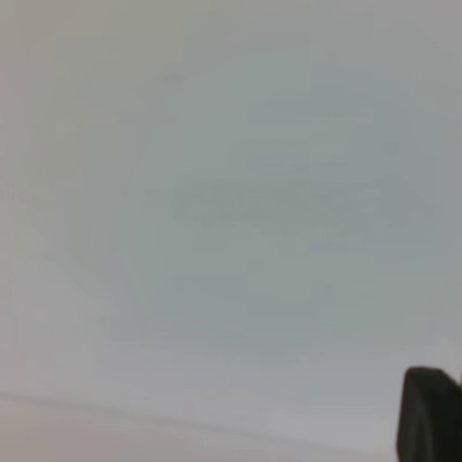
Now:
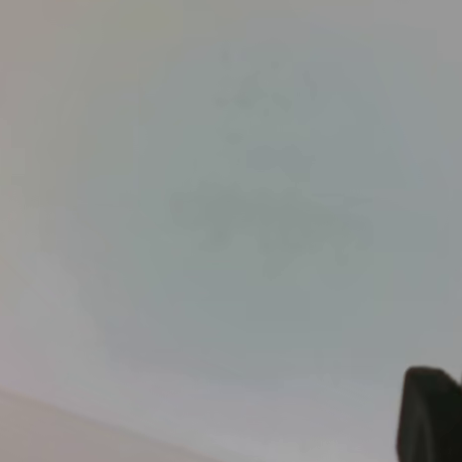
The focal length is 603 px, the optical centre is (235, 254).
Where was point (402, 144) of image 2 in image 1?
[304, 83]
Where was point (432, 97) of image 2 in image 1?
[324, 32]
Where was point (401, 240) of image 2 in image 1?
[322, 179]
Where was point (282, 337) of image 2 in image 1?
[228, 290]
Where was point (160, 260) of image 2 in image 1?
[98, 234]
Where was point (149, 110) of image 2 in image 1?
[55, 88]
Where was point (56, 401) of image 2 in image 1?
[29, 384]
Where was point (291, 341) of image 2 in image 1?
[237, 293]
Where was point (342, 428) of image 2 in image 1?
[300, 368]
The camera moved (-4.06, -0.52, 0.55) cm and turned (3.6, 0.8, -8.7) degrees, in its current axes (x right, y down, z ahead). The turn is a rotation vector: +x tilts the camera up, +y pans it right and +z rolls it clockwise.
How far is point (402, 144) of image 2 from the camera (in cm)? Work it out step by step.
In image 1: (304, 83)
Lens distortion: small
Without the rotation = (304, 83) rotated by (-3.6, -0.8, 8.7) degrees = (316, 135)
Shift in x = 316 - 402 = -86 px
Pixels from centre = 316 - 235 = 81 px
Depth = (focal length * move right - pixels from centre * move ahead) / shift = (603 * (-4.06) - 81 * 0.55) / (-86) = (-2448.18 - 44.55) / (-86) = -2492.73 / (-86) = 29.0 cm
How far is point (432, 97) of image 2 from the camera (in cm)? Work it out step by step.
In image 1: (324, 32)
Lens distortion: small
Without the rotation = (324, 32) rotated by (-3.6, -0.8, 8.7) degrees = (343, 89)
Shift in x = 343 - 432 = -89 px
Pixels from centre = 343 - 235 = 108 px
Depth = (focal length * move right - pixels from centre * move ahead) / shift = (603 * (-4.06) - 108 * 0.55) / (-89) = (-2448.18 - 59.4) / (-89) = -2507.58 / (-89) = 28.2 cm
